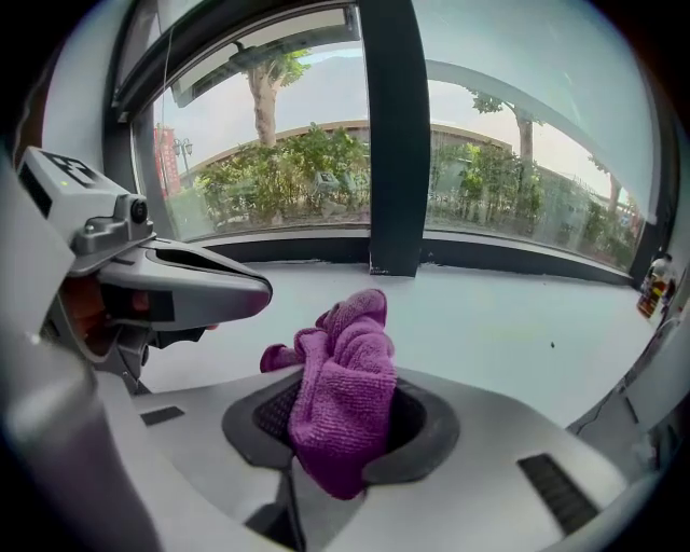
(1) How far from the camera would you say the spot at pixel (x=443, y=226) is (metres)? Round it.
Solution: About 0.31 m.
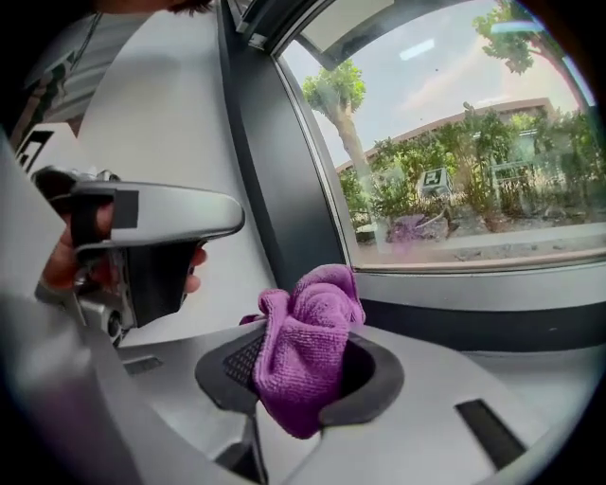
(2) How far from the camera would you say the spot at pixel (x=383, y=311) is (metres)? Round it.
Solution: About 0.14 m.
